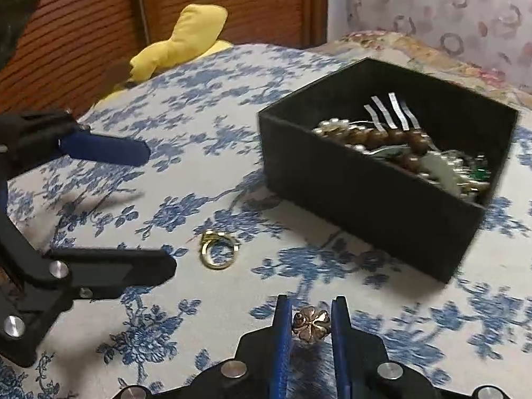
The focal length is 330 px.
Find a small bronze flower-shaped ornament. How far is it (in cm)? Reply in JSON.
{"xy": [311, 322], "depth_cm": 12.6}
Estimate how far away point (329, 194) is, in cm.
17.6
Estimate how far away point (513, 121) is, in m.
0.189
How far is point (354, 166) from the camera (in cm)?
15.1
